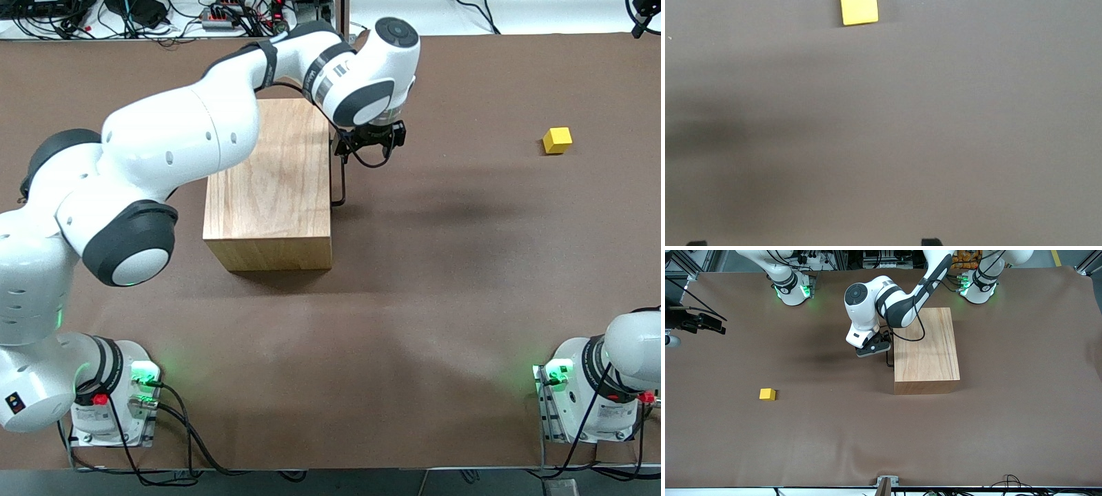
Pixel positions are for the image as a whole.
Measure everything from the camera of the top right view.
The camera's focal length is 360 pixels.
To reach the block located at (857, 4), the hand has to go right.
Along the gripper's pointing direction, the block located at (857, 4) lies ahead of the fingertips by 37.6 cm.
